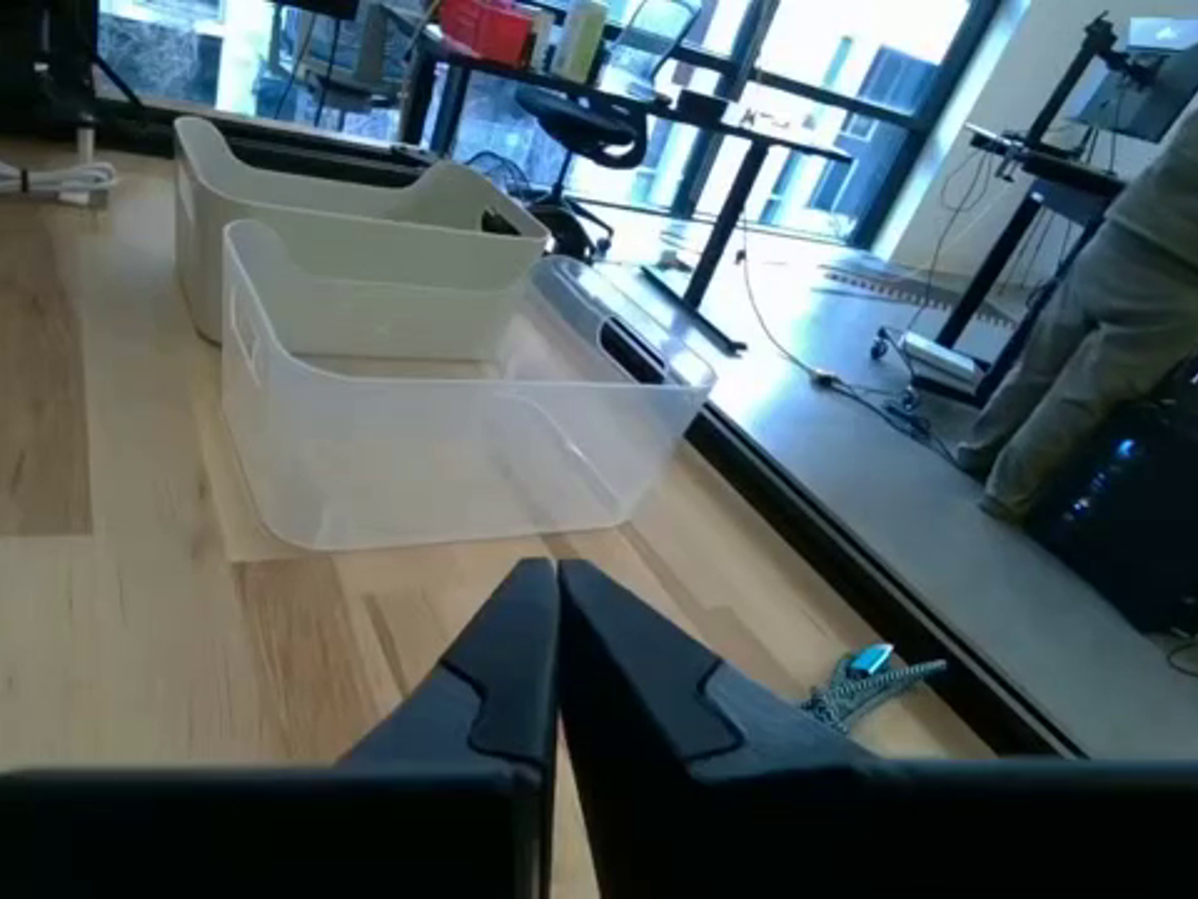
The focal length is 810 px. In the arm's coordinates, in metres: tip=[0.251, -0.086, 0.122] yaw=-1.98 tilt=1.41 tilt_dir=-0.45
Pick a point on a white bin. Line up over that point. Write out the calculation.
White bin: pixel (440, 420)
Going straight down, the gripper lands: below the picture
Gap right in the picture: about -0.010 m
Gap up in the picture: about 0.170 m
Picture right, in the arm's axes = (cos(yaw), sin(yaw)) = (cos(-1.98), sin(-1.98)) = (-0.398, -0.917)
Picture up, in the arm's axes = (-sin(yaw), cos(yaw)) = (0.917, -0.398)
Move = gap right * picture right + gap up * picture up = -0.010 * (-0.398, -0.917) + 0.170 * (0.917, -0.398) = (0.160, -0.058) m
Goal = tip + move = (0.251, -0.086) + (0.160, -0.058) = (0.411, -0.144) m
Length of the move = sqrt(0.160^2 + (-0.058)^2) = 0.170 m
Already lined up (within 0.02 m)? 0.170 >= 0.02, so no
